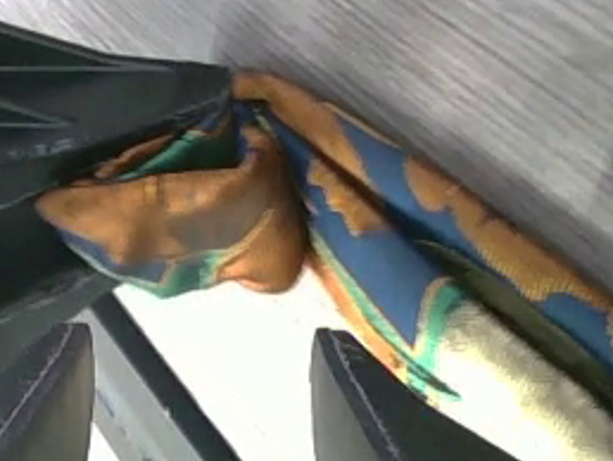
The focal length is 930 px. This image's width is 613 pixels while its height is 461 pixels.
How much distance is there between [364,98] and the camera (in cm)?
17.0

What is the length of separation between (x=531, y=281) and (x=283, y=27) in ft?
0.230

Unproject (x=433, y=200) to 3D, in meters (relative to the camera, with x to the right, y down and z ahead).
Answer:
(0.021, -0.005, 0.159)

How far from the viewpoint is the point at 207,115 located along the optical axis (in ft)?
0.593

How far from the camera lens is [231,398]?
0.982ft

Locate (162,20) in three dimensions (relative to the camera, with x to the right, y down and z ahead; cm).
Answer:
(-3.5, -5.1, 22.3)

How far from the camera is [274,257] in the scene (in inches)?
7.42

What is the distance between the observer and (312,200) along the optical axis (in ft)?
0.597

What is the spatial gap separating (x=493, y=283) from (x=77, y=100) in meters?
0.088

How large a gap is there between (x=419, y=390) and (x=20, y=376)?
8.1cm

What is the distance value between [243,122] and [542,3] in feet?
0.248

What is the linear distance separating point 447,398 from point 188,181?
0.062 m

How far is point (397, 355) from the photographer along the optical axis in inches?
6.77

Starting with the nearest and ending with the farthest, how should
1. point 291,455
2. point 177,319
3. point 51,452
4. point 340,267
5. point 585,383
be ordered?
point 51,452 → point 585,383 → point 340,267 → point 291,455 → point 177,319

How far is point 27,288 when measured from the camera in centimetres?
19.2

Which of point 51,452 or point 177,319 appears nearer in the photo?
point 51,452

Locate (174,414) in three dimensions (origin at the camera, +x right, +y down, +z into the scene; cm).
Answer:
(-5.2, 7.2, 36.1)

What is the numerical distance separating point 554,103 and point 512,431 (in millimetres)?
52

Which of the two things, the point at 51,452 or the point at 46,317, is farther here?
the point at 46,317

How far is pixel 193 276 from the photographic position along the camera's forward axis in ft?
0.610

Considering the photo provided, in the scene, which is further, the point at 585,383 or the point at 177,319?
the point at 177,319

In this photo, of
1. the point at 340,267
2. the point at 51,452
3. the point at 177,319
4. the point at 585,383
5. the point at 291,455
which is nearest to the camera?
the point at 51,452

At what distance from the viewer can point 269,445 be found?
0.944 ft
